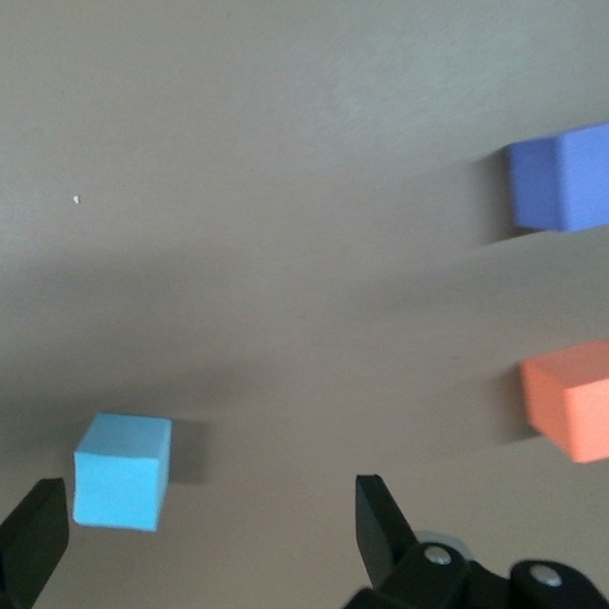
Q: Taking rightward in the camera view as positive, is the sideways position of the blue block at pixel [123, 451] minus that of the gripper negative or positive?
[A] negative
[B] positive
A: [A]
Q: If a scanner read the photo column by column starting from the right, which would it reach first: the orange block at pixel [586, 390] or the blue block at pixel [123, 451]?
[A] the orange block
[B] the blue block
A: [A]
